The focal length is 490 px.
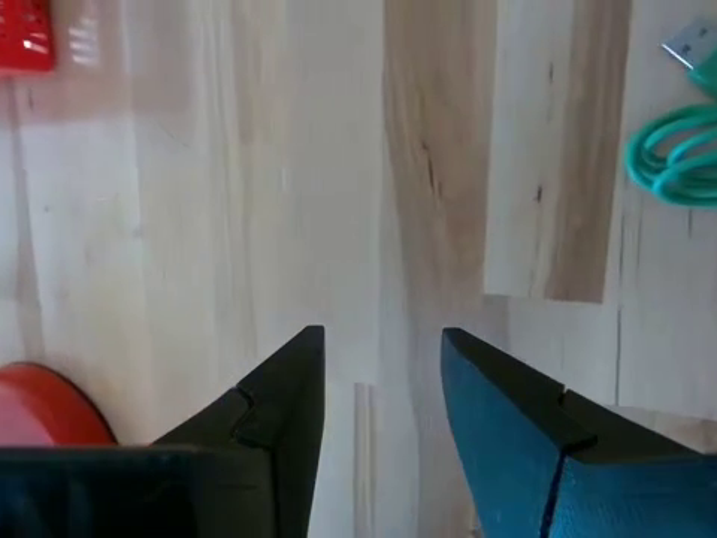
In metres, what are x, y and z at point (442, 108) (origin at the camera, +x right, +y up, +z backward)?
(0.034, 0.064, -0.196)

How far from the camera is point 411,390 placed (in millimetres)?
219

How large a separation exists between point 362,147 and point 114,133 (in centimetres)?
14.2

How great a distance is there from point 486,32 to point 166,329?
212 millimetres

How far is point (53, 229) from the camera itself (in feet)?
0.922

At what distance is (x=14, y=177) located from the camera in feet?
0.938

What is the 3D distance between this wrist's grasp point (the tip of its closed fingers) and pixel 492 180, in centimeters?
11.1

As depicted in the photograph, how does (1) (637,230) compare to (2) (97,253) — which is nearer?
(1) (637,230)

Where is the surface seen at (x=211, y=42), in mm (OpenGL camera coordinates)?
(-70, 107, -227)

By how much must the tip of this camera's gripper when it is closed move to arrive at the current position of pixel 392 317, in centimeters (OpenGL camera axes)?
(0.9, -0.1, -10.7)

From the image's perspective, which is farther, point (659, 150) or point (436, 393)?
point (436, 393)

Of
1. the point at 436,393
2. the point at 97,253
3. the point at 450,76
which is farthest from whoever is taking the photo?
the point at 97,253

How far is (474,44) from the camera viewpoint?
0.189 meters

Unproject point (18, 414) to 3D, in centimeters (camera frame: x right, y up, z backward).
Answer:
(-20.4, -8.7, -27.8)

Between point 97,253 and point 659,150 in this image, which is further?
point 97,253

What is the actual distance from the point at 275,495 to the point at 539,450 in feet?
0.116

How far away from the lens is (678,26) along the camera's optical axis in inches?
6.55

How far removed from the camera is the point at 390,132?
0.671 feet

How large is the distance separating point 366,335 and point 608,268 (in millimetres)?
102

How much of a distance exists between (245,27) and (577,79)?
0.144 meters

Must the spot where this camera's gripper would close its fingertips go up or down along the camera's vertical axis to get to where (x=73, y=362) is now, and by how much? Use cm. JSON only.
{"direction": "down", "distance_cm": 3.8}

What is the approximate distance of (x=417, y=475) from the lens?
0.224 m

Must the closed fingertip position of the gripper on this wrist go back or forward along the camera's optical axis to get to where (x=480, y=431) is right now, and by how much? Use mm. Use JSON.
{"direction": "back", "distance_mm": 27}

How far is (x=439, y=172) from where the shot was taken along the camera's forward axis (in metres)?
0.200

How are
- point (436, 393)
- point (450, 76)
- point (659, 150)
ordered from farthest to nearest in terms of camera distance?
point (436, 393) → point (450, 76) → point (659, 150)

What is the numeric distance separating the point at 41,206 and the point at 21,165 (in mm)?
28

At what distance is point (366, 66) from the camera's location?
204 mm
